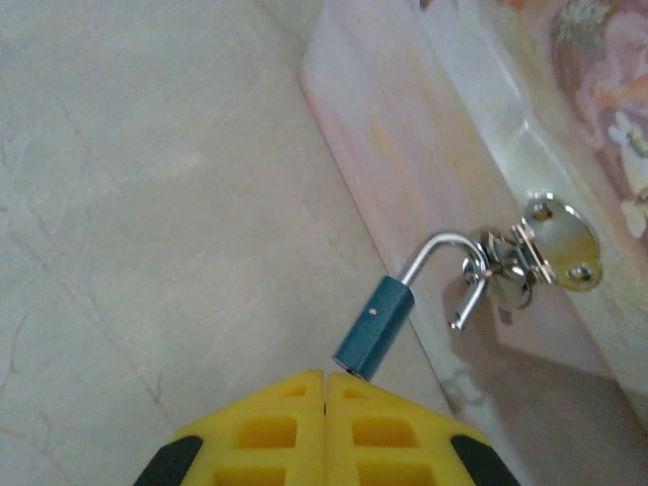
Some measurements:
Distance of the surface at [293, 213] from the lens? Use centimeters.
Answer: 16 cm
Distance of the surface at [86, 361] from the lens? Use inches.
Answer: 5 in
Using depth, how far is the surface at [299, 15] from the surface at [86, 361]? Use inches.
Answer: 7 in
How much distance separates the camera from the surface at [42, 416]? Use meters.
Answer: 0.11 m
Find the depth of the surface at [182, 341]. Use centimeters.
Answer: 13 cm
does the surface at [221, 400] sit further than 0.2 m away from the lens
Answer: no
